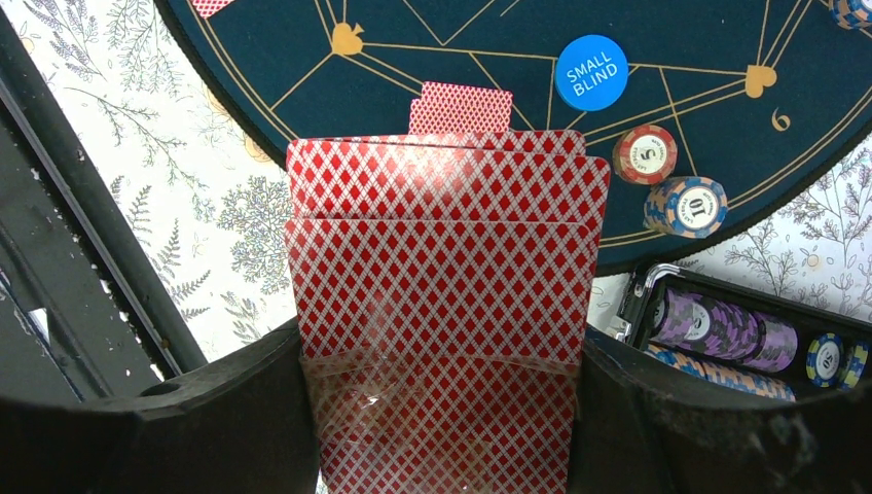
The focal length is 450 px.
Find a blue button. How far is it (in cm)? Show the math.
Pixel: (591, 76)
Edge pixels: (592, 35), (592, 110)
Size in the image = 110 - 35 = 75 px
Physical size ~ 5.0 cm
Distance = focal length * physical size / size in the image = 450 * 5.0 / 75 = 30.0 cm
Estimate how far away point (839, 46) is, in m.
0.310
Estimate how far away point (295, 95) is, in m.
0.303
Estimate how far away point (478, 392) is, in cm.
10.1
